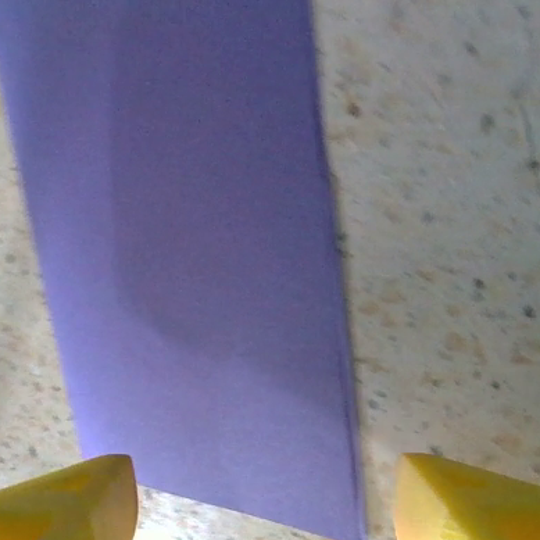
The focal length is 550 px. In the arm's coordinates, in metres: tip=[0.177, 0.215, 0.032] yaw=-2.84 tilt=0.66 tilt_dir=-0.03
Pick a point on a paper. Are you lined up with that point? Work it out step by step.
Paper: pixel (157, 63)
Where the gripper would land, going straight down: (333, 423)
Gap right in the picture ~ -0.043 m
Gap up in the picture ~ 0.073 m
Picture right, in the arm's axes = (cos(yaw), sin(yaw)) = (cos(-2.84), sin(-2.84)) = (-0.955, -0.297)
Picture up, in the arm's axes = (-sin(yaw), cos(yaw)) = (0.297, -0.955)
Move = gap right * picture right + gap up * picture up = -0.043 * (-0.955, -0.297) + 0.073 * (0.297, -0.955) = (0.063, -0.057) m
Goal = tip + move = (0.177, 0.215) + (0.063, -0.057) = (0.240, 0.158) m
Distance to move = sqrt(0.063**2 + (-0.057)**2) = 0.085 m
Lined up (within 0.02 m)? 0.085 >= 0.02, so no
